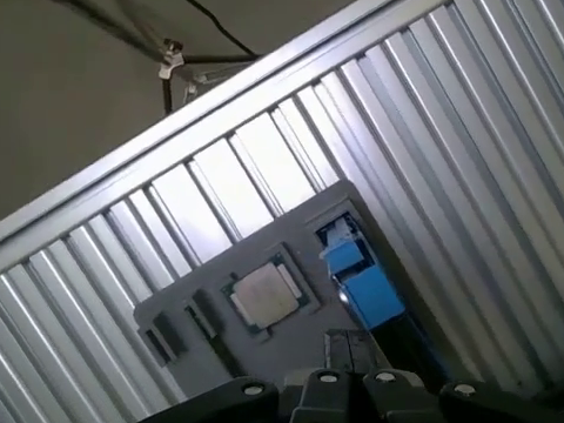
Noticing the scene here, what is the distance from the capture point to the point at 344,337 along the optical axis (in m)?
0.16

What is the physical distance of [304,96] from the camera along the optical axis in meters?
0.36

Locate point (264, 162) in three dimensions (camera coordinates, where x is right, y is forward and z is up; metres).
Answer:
(-0.013, 0.369, 0.039)

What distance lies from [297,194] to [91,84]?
98.8 centimetres

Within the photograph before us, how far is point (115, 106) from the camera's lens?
117.4 cm

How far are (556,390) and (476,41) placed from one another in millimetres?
285

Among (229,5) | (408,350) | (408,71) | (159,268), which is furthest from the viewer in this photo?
(229,5)

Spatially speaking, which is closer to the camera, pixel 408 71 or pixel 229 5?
pixel 408 71

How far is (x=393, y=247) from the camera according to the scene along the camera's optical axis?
36.7 cm

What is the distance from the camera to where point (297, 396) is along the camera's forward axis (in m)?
0.11

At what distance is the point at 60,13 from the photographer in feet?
3.82

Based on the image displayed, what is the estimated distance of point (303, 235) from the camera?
1.192 feet

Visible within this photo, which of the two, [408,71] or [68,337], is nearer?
[408,71]

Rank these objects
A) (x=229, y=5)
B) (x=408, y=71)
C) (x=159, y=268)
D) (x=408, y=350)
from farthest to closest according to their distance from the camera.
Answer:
(x=229, y=5) → (x=159, y=268) → (x=408, y=71) → (x=408, y=350)

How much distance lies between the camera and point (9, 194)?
1223 millimetres

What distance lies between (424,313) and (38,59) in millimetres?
1180

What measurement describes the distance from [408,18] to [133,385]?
0.37 m

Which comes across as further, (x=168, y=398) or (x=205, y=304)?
(x=168, y=398)

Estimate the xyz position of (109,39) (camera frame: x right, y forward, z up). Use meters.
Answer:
(-0.422, 1.163, 0.424)

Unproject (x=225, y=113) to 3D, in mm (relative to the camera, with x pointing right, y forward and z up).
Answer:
(-44, 367, 77)

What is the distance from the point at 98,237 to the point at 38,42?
1.01 metres

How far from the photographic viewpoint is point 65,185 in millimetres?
382

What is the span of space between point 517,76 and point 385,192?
0.448 feet
